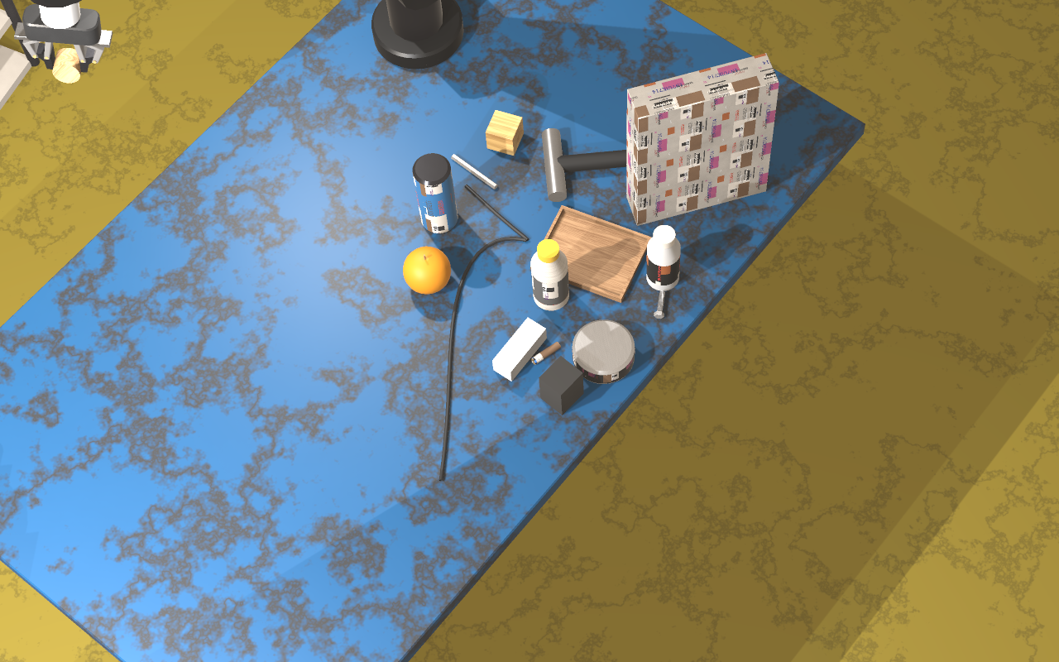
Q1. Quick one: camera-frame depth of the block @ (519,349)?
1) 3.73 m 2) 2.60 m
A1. 2

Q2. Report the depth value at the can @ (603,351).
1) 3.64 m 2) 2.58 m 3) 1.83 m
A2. 2

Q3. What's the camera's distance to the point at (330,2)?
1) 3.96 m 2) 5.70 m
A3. 1

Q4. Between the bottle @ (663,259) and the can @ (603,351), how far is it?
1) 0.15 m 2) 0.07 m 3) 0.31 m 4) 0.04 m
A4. 1

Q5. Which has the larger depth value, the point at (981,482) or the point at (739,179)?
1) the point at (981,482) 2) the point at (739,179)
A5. 1

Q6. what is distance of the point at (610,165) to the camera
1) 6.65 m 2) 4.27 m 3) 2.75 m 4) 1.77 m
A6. 3

